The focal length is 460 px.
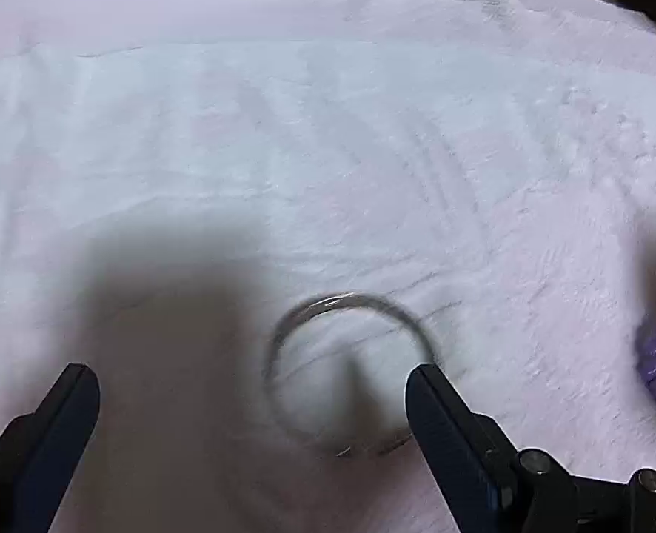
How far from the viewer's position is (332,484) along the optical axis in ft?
0.472

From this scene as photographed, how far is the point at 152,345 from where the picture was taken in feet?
0.567

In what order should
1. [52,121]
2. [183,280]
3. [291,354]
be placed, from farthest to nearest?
[52,121], [183,280], [291,354]

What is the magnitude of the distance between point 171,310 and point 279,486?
8.5cm

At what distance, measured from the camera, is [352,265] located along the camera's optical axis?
0.192 m

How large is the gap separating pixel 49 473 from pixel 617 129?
326 mm

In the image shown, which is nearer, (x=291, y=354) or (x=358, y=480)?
(x=358, y=480)

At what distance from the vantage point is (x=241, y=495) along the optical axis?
0.466ft

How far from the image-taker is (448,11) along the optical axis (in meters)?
0.323

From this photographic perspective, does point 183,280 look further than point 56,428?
Yes

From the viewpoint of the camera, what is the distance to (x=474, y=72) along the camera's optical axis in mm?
272

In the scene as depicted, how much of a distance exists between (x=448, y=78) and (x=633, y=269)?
161 millimetres

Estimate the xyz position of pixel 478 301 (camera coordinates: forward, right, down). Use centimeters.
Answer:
(18.1, 6.3, 1.5)

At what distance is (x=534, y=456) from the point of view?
0.079 metres

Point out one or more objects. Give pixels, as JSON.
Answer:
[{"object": "silver bangle", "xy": [345, 376]}]

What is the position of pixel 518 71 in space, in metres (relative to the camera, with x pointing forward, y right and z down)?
(0.274, 0.136, -0.129)

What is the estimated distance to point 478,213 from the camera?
206 millimetres

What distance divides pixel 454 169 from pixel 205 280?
0.439 feet
